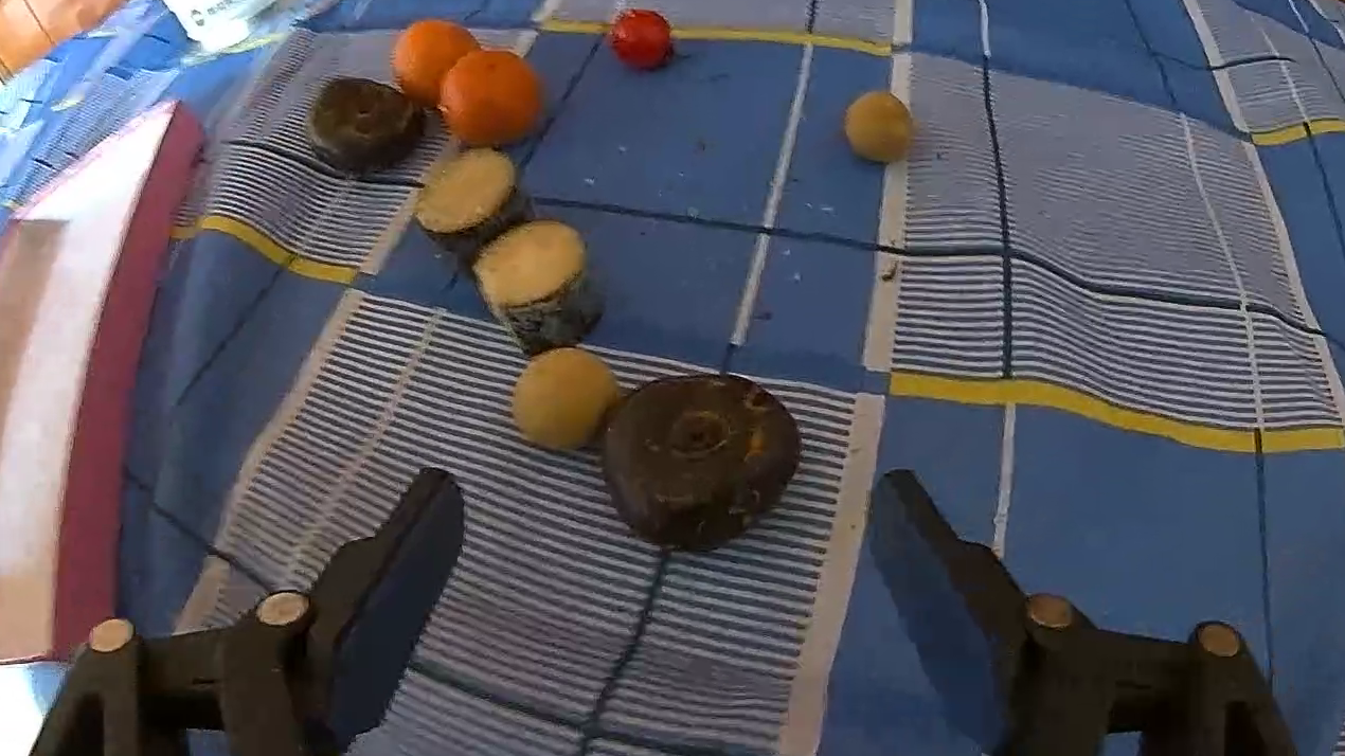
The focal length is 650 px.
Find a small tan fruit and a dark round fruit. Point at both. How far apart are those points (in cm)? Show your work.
Small tan fruit: at (566, 393), depth ≈ 15.7 cm
Dark round fruit: at (699, 459), depth ≈ 13.9 cm
Difference in the image plane ≈ 3.4 cm
Depth difference = 15.7 - 13.9 = 1.8 cm
Total distance = √(difference in the image plane² + depth difference²) = √(3.4² + 1.8²) = 3.8 cm
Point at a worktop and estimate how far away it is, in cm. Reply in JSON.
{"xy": [1050, 216], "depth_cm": 19.0}
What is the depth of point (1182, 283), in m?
0.17
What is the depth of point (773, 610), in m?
0.14
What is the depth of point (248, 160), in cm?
24.8
